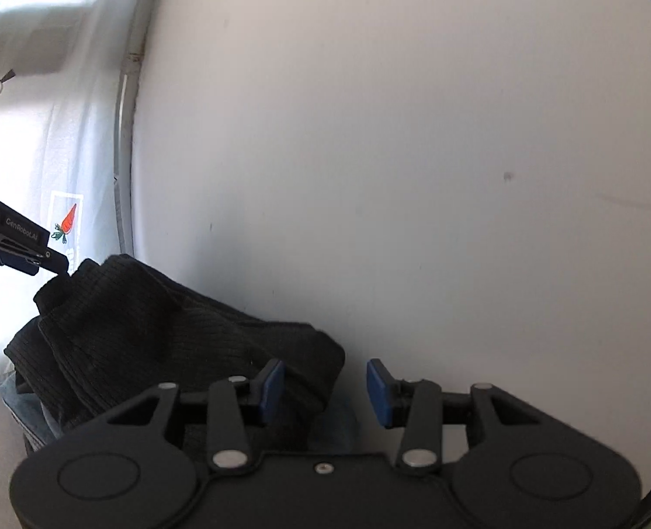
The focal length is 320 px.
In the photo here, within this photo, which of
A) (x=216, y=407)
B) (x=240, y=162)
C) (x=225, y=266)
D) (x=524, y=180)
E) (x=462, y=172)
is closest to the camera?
(x=216, y=407)

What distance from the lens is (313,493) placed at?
44mm

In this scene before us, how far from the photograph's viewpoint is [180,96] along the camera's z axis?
1.070 feet

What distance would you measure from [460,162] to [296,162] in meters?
0.125

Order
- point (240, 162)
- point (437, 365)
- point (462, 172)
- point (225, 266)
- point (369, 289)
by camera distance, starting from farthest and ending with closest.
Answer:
point (225, 266) → point (240, 162) → point (369, 289) → point (437, 365) → point (462, 172)

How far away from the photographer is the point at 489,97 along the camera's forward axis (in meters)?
0.151

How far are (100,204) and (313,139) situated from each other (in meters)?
0.349

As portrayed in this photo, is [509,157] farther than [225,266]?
No

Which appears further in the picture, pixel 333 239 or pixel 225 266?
pixel 225 266

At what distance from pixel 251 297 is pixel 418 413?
255mm

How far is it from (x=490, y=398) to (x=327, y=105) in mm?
212

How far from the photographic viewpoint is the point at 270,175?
26.3cm

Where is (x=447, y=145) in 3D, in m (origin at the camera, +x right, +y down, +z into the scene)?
(0.072, -0.072, 0.174)

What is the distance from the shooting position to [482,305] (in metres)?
0.181

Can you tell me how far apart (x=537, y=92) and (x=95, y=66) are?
1.667ft

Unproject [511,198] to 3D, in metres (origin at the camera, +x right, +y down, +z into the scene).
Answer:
(0.104, -0.039, 0.158)

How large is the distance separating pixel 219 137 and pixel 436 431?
0.313m

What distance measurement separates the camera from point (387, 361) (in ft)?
0.751

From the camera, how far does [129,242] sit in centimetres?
43.4

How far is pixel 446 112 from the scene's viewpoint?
168mm

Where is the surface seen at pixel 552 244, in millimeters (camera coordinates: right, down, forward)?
(126, -13, 148)

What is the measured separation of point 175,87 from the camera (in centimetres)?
32.8
